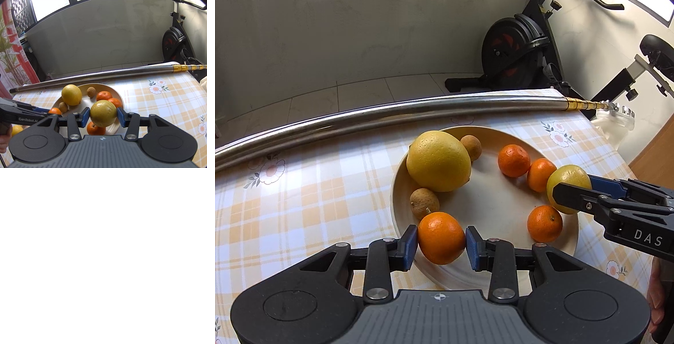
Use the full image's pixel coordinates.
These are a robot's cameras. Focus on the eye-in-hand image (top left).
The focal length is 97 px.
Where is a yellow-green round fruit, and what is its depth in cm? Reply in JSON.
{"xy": [103, 113], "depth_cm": 11.7}
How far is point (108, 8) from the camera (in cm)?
88.3
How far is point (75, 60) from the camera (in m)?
1.38
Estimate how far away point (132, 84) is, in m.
0.28
